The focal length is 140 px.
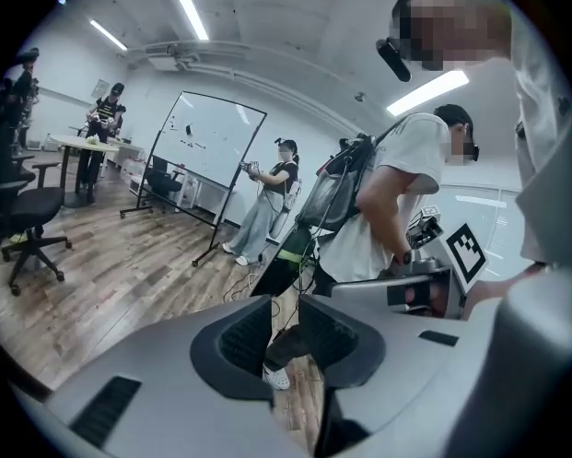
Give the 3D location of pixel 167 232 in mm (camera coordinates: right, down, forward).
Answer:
(-1520, 45, 1483)

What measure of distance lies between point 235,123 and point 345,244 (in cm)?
161.1

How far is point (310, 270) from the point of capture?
2.684 meters

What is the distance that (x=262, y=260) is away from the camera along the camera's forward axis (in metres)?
2.080

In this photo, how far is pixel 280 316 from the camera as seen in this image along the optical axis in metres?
1.219

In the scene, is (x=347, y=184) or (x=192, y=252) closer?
(x=347, y=184)

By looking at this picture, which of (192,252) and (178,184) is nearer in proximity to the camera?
(192,252)

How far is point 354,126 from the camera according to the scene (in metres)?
2.156

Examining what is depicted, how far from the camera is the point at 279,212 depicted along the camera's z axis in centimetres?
175.3

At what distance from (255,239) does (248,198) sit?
1364 millimetres

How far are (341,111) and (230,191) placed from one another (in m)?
3.024

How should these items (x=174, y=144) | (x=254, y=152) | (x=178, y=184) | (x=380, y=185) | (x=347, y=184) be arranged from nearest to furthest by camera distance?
(x=380, y=185)
(x=347, y=184)
(x=174, y=144)
(x=178, y=184)
(x=254, y=152)

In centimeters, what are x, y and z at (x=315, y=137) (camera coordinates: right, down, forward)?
(64.0, -201.1, 271.8)

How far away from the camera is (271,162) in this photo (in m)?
2.723

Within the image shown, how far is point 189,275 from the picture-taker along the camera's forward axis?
1119mm

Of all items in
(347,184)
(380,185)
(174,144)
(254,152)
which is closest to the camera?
(380,185)

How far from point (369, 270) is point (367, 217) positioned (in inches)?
6.51

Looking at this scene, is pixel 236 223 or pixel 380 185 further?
pixel 236 223

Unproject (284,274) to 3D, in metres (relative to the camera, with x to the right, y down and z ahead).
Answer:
(-0.007, 0.166, 0.497)

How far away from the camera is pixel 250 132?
4.214ft

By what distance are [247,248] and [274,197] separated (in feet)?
2.473

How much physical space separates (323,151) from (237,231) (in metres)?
2.552

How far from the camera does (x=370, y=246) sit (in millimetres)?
364
